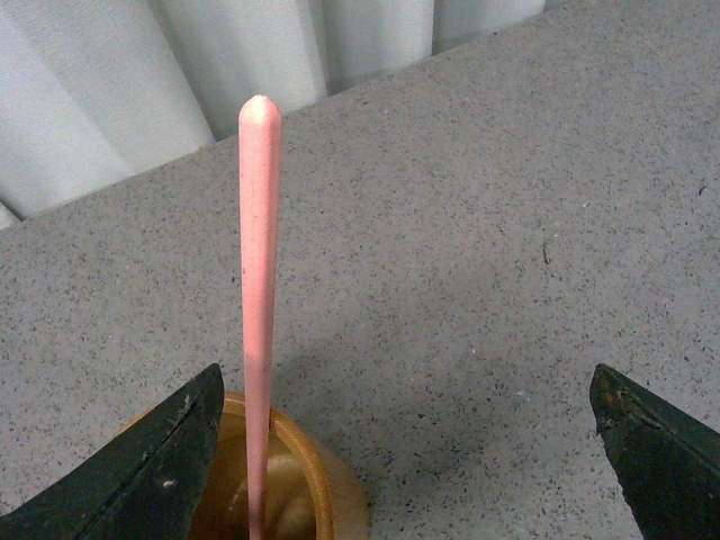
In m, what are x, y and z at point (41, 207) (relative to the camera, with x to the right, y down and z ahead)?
(-0.265, -0.056, 0.368)

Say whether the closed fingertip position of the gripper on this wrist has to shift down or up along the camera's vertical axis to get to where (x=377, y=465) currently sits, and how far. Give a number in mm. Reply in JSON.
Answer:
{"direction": "down", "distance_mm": 83}

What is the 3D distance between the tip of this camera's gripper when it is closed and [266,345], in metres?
0.037

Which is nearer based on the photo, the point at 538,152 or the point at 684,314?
the point at 684,314

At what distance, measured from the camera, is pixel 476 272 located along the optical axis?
300mm

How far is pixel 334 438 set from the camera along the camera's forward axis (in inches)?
10.13

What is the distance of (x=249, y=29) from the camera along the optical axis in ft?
1.114

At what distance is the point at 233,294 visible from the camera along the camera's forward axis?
307mm

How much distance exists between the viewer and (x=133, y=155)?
0.353 metres

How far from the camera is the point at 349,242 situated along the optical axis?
31.9 cm

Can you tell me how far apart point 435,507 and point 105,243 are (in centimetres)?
29.4

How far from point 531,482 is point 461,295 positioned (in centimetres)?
11.5

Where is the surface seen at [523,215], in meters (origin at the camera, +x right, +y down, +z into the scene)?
(0.116, -0.043, 0.318)

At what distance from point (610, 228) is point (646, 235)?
0.023 metres

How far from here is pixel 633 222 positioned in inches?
12.10

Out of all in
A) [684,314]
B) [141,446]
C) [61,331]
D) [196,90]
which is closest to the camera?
[141,446]

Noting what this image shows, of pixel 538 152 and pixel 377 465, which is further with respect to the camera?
pixel 538 152

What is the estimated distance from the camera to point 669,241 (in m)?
0.298

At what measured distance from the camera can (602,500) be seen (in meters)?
0.232

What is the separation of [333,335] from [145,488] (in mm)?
218

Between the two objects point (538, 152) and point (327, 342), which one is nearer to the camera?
point (327, 342)

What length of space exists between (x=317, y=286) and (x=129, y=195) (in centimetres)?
18.0

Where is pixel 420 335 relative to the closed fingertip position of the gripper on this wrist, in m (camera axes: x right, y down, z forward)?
(0.030, 0.016, 0.182)

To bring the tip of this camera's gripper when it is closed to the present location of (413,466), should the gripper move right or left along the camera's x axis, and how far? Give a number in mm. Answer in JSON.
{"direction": "right", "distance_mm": 21}

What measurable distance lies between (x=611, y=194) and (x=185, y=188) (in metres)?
0.322

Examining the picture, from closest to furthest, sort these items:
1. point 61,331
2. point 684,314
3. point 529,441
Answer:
point 529,441, point 684,314, point 61,331

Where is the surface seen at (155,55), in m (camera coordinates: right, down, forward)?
(-0.144, -0.155, 0.312)
